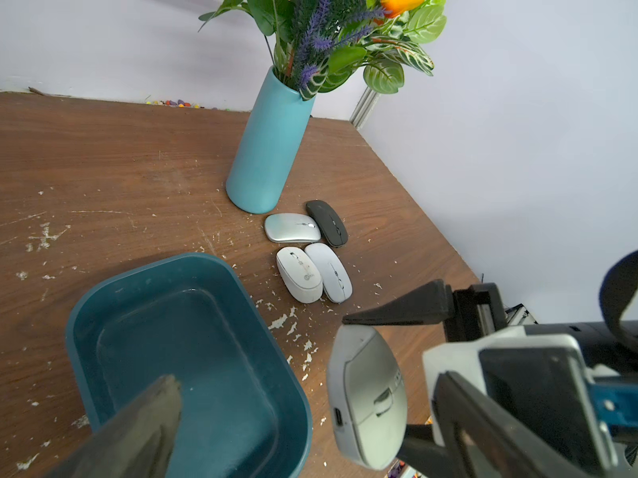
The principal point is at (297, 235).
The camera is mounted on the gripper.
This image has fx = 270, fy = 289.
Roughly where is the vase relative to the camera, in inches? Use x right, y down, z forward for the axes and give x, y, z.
(-1.2, -5.8, 14.1)
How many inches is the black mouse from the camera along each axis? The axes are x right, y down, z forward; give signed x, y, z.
(1.5, -1.6, 21.0)
